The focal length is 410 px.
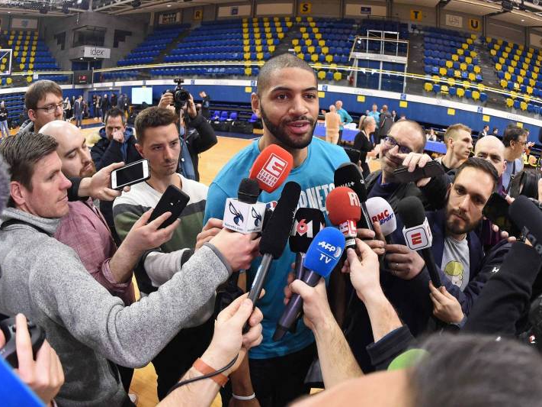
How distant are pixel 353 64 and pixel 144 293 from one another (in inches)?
529

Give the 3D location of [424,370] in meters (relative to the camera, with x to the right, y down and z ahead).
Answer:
(0.16, 0.18, 0.43)

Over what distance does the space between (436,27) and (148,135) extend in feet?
56.7

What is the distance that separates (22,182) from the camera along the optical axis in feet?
4.47

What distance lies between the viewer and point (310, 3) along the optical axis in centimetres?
1801

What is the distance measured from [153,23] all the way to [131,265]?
24.2 metres

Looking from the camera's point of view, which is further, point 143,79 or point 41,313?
point 143,79

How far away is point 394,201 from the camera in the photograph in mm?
1997

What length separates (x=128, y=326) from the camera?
1035 millimetres

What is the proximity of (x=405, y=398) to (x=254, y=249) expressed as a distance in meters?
0.74

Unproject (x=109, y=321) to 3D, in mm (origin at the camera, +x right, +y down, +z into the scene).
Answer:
(-409, 297, 1049)

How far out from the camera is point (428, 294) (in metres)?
1.40

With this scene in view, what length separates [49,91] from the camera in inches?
124

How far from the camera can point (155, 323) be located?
40.8 inches

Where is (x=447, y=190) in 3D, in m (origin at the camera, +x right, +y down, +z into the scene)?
(0.84, -0.06, 1.95)

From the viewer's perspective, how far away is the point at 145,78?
1673cm

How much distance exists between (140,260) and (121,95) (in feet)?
49.5

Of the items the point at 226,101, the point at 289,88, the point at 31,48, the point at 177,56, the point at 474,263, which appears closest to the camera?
the point at 289,88

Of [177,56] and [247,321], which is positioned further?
[177,56]

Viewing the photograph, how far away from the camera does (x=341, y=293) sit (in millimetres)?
1401

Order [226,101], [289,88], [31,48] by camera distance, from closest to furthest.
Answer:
[289,88] < [226,101] < [31,48]

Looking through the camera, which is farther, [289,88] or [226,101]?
[226,101]

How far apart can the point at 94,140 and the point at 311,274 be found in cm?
353
